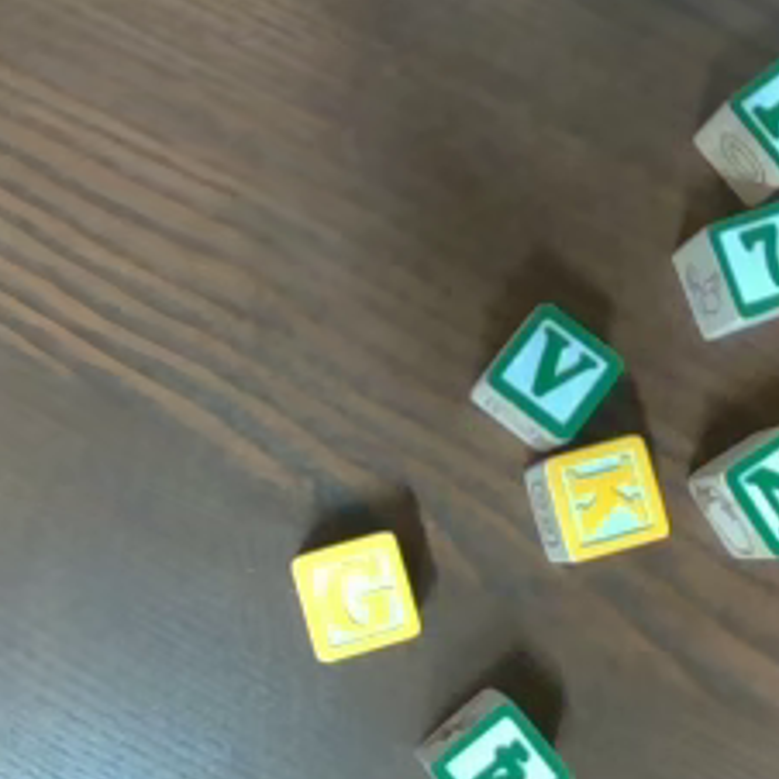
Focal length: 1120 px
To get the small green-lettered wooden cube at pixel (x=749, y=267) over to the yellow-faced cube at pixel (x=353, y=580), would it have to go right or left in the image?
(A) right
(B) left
(B)
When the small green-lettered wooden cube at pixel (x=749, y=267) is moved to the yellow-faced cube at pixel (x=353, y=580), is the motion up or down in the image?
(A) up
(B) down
(B)
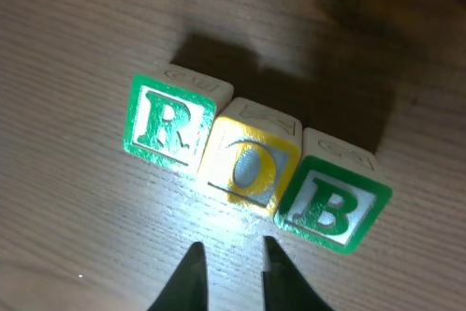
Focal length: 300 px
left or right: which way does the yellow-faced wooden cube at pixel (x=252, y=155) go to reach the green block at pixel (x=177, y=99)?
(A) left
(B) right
(A)
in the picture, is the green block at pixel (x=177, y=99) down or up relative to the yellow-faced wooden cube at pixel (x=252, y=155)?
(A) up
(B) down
(A)
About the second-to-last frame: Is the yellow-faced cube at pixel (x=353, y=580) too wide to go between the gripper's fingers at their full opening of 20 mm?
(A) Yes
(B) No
(A)
